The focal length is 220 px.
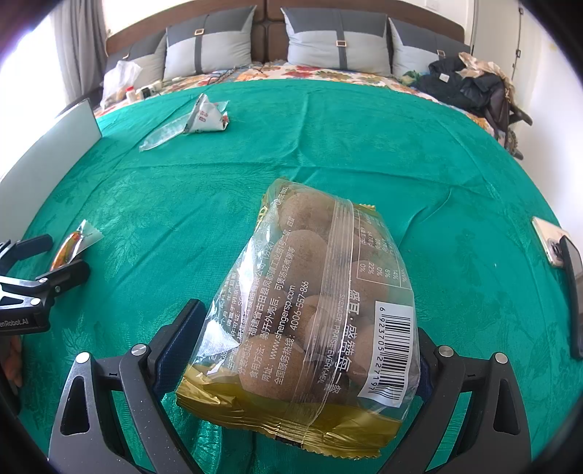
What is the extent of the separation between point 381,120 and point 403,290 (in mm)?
285

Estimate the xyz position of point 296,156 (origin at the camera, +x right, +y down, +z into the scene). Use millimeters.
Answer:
(8, -79, 200)

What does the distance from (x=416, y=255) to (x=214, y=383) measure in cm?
13.7

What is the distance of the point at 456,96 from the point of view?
0.663 metres

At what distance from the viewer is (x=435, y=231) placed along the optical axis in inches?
5.68

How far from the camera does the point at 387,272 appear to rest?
7.9cm

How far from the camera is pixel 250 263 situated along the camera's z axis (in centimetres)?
7.8

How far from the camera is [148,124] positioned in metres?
0.300

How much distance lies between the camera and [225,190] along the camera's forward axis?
0.568 feet

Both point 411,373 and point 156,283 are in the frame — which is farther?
point 156,283

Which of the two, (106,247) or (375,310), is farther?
(106,247)

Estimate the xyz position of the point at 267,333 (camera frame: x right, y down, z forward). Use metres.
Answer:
(-0.006, 0.027, 0.063)

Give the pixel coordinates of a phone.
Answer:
[550, 240]

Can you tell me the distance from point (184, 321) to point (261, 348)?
4.3cm

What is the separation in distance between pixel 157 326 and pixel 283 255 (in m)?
0.090

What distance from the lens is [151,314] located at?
11.1cm

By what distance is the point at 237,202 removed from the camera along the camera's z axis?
163mm

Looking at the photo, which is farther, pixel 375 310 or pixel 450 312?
pixel 450 312
